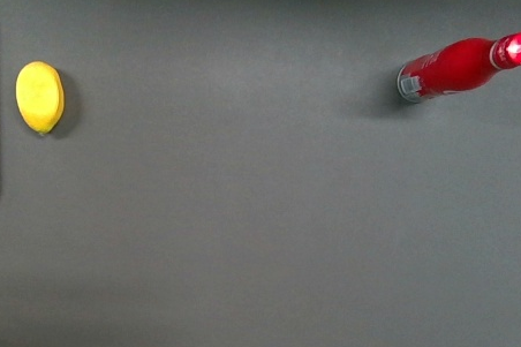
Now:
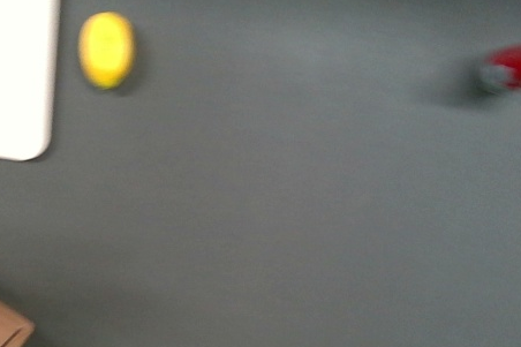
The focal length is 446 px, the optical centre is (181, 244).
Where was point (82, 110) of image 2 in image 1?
[24, 155]
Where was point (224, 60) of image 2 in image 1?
[154, 95]
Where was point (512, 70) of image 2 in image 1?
[420, 80]
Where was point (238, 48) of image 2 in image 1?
[166, 83]
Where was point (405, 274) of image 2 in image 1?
[356, 282]
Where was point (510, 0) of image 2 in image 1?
[411, 17]
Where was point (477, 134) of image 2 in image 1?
[403, 140]
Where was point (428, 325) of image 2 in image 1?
[386, 330]
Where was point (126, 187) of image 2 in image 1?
[74, 224]
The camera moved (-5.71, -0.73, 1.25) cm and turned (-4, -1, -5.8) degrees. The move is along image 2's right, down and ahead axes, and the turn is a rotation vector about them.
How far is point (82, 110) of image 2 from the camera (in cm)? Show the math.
In image 1: (24, 155)
Lens distortion: small
With the camera's turn undone = (24, 155) rotated by (4, 1, 5.8) degrees = (41, 107)
Parallax in x = 41 - 82 = -41 px
Pixels from centre = 41 - 181 = -140 px
Depth = (focal length × move right - pixels from centre × move ahead) / parallax = (446 × (-5.71) - (-140) × 1.25) / (-41) = (-2546.66 - (-175)) / (-41) = -2371.66 / (-41) = 57.8 cm
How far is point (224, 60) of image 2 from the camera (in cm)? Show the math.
In image 1: (154, 95)
Lens distortion: small
With the camera's turn undone = (154, 95) rotated by (4, 1, 5.8) degrees = (178, 58)
Parallax in x = 178 - 224 = -46 px
Pixels from centre = 178 - 181 = -3 px
Depth = (focal length × move right - pixels from centre × move ahead) / parallax = (446 × (-5.71) - (-3) × 1.25) / (-46) = (-2546.66 - (-3.75)) / (-46) = -2542.91 / (-46) = 55.3 cm
